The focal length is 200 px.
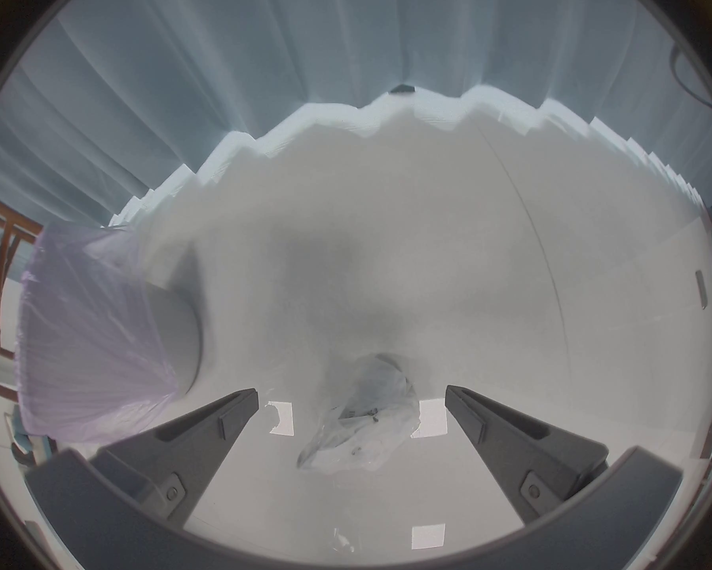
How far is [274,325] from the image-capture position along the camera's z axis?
240mm

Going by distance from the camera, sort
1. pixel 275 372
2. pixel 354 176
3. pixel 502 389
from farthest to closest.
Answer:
pixel 354 176 > pixel 275 372 > pixel 502 389

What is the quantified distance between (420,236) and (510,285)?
0.395ft

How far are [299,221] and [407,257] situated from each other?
0.521ft

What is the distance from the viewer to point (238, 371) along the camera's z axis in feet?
0.755

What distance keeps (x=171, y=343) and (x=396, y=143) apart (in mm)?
430

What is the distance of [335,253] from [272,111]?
0.351 metres

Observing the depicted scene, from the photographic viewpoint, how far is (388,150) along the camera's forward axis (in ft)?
0.942

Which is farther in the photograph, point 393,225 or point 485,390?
point 393,225

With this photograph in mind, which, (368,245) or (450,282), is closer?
(450,282)

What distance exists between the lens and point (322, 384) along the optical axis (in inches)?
8.16

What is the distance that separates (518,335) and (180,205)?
645mm

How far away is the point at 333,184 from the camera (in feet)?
0.945

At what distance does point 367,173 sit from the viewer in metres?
0.282

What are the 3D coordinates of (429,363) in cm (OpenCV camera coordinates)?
(7.5, 8.0, 19.4)

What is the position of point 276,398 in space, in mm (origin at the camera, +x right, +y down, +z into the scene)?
(-93, 132, 211)

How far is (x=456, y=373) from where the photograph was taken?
18.6 cm

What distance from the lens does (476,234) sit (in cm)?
22.2

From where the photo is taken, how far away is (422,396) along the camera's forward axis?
18.6 cm

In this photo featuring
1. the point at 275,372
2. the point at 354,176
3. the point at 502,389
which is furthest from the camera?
the point at 354,176

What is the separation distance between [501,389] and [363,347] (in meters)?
0.155

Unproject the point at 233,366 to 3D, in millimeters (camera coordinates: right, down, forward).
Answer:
(-162, 107, 234)

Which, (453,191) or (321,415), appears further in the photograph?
(453,191)
